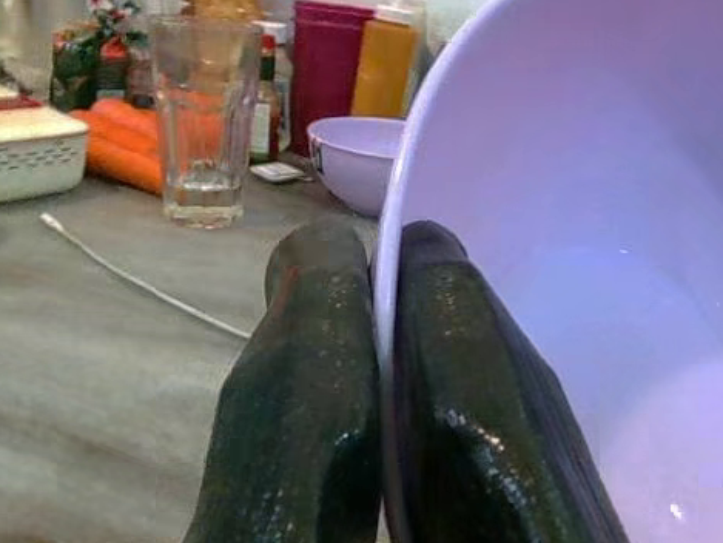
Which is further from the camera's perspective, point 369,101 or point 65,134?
point 369,101

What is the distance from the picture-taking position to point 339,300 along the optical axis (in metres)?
0.070

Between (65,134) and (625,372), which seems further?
(65,134)

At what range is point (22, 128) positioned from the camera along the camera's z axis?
1.483 ft

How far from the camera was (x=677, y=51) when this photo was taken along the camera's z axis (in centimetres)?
12.0

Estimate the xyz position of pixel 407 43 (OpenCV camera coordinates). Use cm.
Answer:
(4.3, -21.2, 56.8)

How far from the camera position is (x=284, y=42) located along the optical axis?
0.606 metres

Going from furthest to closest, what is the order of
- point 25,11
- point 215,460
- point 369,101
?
point 25,11
point 369,101
point 215,460

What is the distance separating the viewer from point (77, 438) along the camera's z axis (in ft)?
0.829

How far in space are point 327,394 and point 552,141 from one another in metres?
0.085

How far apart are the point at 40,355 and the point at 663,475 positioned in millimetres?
276

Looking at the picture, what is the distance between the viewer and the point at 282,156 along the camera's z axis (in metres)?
0.634

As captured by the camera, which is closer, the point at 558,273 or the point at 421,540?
the point at 421,540

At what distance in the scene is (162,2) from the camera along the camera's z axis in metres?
0.740

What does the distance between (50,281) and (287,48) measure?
0.355m

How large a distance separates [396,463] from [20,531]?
19.7cm

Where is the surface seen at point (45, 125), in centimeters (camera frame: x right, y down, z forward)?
(-24.1, -11.1, 46.4)

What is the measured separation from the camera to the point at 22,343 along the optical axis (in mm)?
309

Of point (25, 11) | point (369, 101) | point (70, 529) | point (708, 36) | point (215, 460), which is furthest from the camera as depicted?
point (25, 11)

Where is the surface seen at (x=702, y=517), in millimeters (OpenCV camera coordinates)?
(69, 50, 130)

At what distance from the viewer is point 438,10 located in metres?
0.648

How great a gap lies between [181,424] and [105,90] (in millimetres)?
471

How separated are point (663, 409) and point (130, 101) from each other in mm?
615
